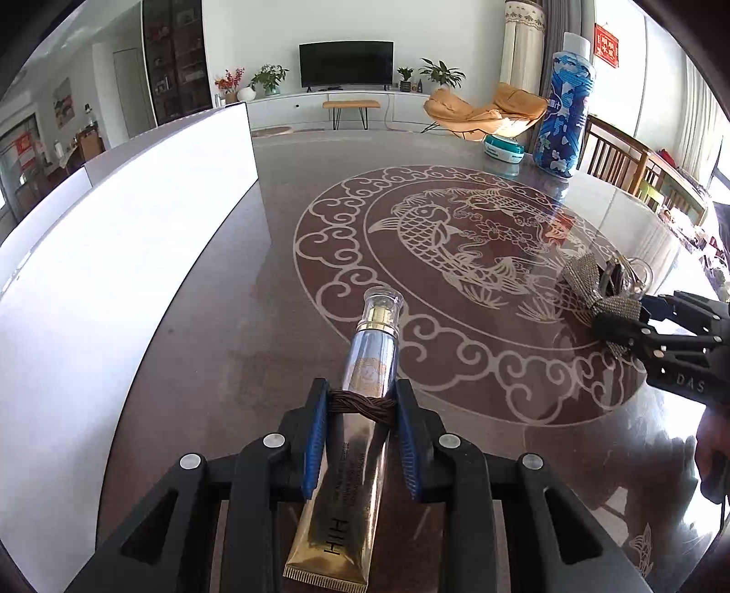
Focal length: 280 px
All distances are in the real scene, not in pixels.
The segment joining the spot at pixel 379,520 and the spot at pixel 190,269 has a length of 21.0 cm.
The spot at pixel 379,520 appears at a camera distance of 9.3 cm.
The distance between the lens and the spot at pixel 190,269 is 19.2 cm.
